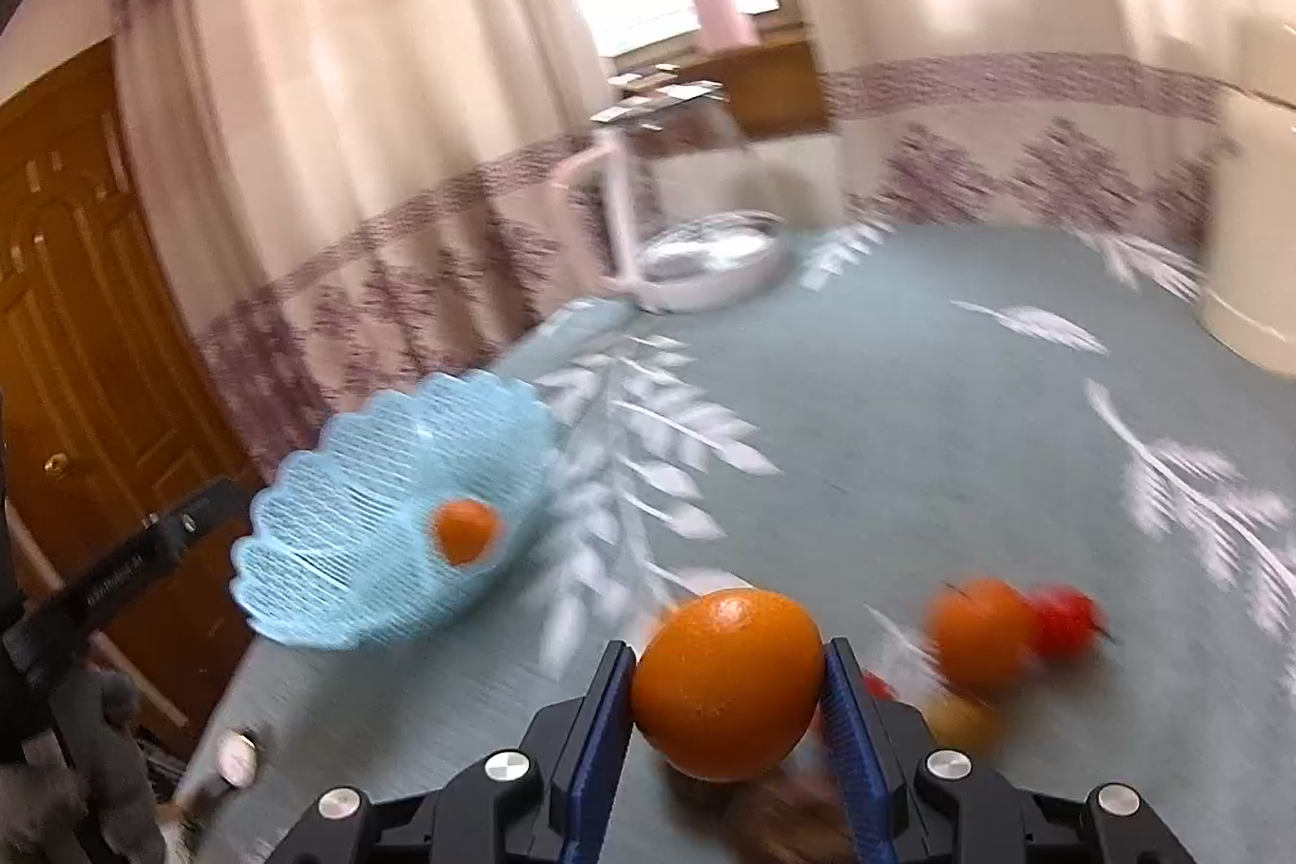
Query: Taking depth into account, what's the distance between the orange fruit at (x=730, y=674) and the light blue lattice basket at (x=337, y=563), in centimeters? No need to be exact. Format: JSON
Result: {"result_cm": 33}
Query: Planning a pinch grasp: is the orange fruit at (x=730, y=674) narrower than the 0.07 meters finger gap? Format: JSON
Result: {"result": true}
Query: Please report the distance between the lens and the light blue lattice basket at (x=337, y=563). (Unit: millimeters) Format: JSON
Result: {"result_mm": 314}
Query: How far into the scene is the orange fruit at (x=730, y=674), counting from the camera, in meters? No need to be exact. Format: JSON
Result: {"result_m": 0.10}
